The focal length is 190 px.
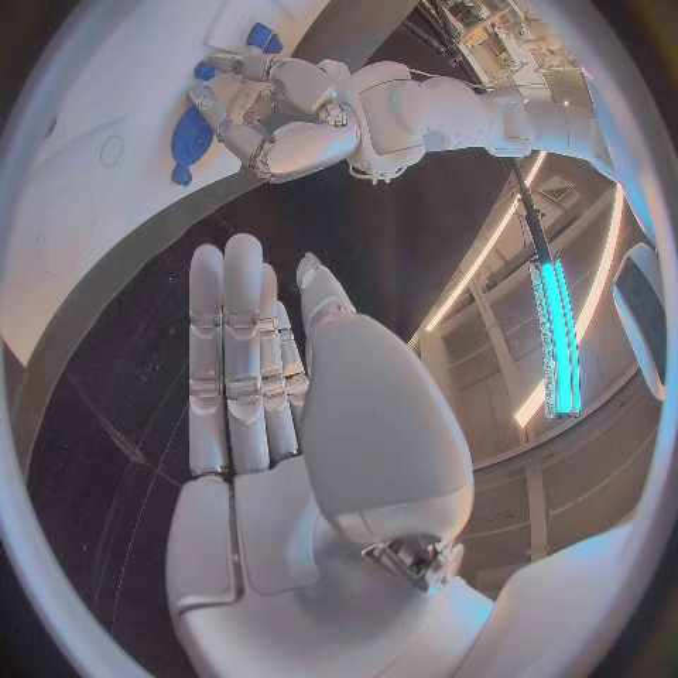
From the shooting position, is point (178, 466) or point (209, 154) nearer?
point (209, 154)

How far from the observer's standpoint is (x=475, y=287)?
2241 millimetres

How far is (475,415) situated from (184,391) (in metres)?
2.893

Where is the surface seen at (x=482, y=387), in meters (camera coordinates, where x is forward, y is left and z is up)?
(2.052, -2.006, -0.530)

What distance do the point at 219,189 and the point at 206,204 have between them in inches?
1.27

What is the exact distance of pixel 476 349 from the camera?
2270 millimetres

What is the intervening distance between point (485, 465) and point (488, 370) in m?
1.181

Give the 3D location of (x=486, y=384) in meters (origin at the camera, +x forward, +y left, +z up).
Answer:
(2.007, -2.040, -0.495)

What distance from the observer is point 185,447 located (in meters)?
0.524

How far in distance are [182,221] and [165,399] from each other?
544 mm

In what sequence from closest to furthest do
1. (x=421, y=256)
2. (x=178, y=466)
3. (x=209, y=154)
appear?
1. (x=209, y=154)
2. (x=178, y=466)
3. (x=421, y=256)

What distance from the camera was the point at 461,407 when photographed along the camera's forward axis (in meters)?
2.246

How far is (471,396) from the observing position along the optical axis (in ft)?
7.119

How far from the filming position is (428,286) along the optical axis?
1.045 metres

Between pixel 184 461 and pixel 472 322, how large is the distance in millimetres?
3358

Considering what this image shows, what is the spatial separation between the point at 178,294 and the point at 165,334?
141 mm

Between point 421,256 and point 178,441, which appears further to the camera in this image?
point 421,256

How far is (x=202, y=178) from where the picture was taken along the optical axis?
20.5 centimetres

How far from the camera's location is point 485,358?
6.997 feet

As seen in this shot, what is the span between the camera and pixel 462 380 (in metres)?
2.370

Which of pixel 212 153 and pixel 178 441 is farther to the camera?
pixel 178 441

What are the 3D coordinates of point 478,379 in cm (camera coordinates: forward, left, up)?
(214.5, -200.1, -45.1)

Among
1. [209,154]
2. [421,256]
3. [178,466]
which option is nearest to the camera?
[209,154]
